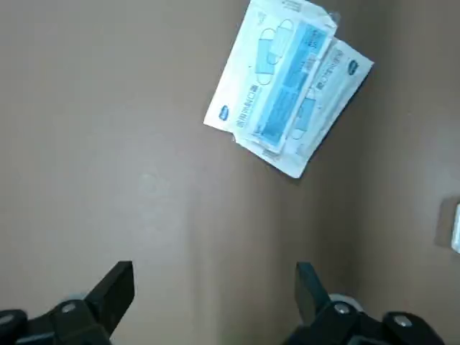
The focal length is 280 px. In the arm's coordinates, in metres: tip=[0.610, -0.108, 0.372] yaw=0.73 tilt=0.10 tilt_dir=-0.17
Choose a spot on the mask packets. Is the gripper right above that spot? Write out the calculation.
Mask packets: pixel (287, 86)
Where the gripper would land: (217, 162)
Error right in the image ≈ 0.123 m
Error up in the image ≈ 0.133 m
Image right, in the arm's axes = (cos(yaw), sin(yaw)) = (cos(0.73), sin(0.73)) = (0.745, 0.667)
Image up, in the arm's axes = (-sin(yaw), cos(yaw)) = (-0.667, 0.745)
Move = error right × image right + error up × image up = 0.123 × (0.745, 0.667) + 0.133 × (-0.667, 0.745) = (0.003, 0.181) m
New position = tip + move = (0.610, -0.108) + (0.003, 0.181) = (0.613, 0.073) m
Length of the move = √(0.003² + 0.181²) = 0.181 m
Lined up (within 0.02 m)? 0.181 ≥ 0.02, so no
